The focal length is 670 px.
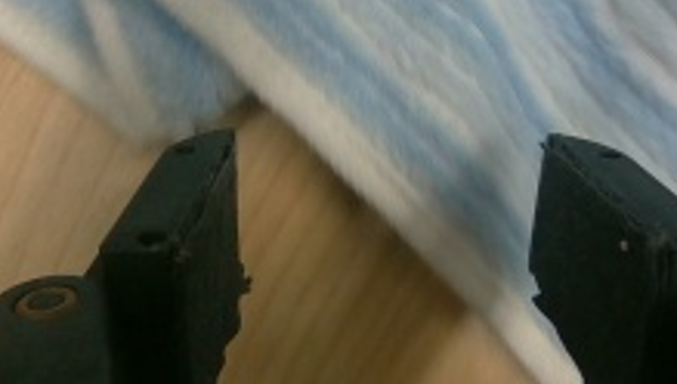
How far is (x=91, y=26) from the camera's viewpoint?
132 mm

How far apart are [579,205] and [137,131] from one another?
0.087m

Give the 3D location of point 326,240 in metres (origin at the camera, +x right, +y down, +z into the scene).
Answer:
(-0.003, 0.010, 0.136)

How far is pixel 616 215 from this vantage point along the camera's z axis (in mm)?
80

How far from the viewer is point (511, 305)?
0.446ft

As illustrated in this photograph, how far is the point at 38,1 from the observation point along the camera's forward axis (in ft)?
0.434

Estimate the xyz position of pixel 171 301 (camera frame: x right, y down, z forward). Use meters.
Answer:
(-0.018, 0.012, 0.074)

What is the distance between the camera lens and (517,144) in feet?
0.432

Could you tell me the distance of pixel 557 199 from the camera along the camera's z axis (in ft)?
0.312

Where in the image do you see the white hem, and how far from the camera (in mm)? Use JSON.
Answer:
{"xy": [369, 156], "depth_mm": 133}

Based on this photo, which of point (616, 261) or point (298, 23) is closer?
point (616, 261)

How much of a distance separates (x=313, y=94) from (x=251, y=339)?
2.02 inches

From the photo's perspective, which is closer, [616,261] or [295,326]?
[616,261]

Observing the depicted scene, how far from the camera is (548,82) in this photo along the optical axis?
130mm

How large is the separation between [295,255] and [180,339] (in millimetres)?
62

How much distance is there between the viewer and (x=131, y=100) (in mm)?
134
